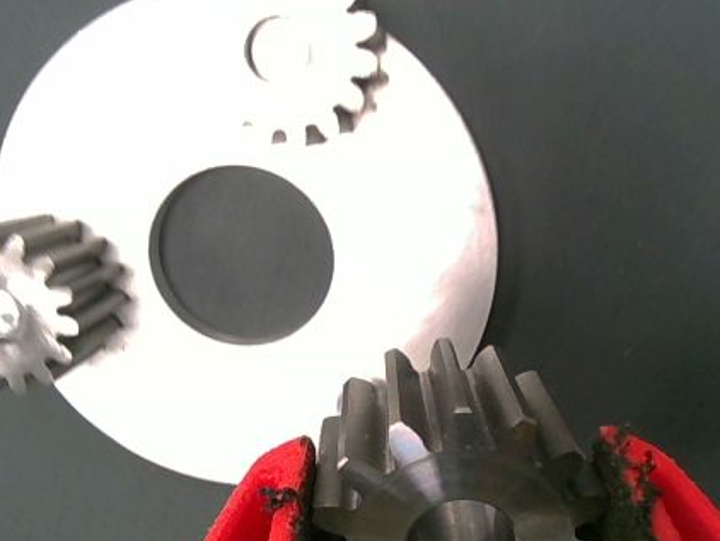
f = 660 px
which is deeper the smaller gear at (447, 536) or the plate at (410, 267)
The plate.

How far does the camera sit from pixel (461, 253)?
175 millimetres.

How far is pixel (7, 442) from the plate at (410, 267)?
136 millimetres.

Pixel (362, 181) — depth?
173 millimetres.

